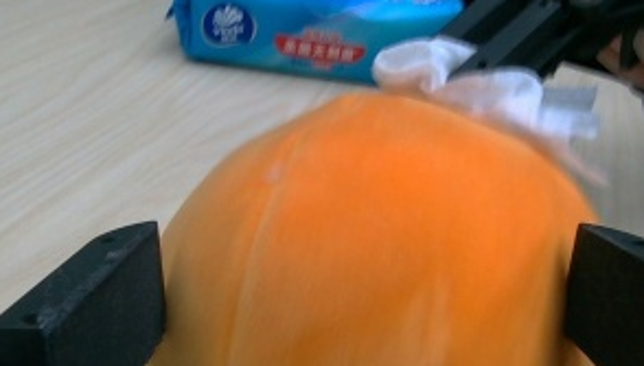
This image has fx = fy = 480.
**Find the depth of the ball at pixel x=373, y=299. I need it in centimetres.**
I'd estimate 8.1 cm.

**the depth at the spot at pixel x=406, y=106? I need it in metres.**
0.109 m from the camera.

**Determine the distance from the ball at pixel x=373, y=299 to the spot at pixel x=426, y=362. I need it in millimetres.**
That's roughly 14 mm.

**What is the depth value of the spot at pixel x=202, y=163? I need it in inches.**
Approximately 10.0 in.

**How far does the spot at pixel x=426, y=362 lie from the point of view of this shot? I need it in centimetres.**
Its depth is about 7.8 cm.

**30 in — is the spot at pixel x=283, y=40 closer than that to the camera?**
yes

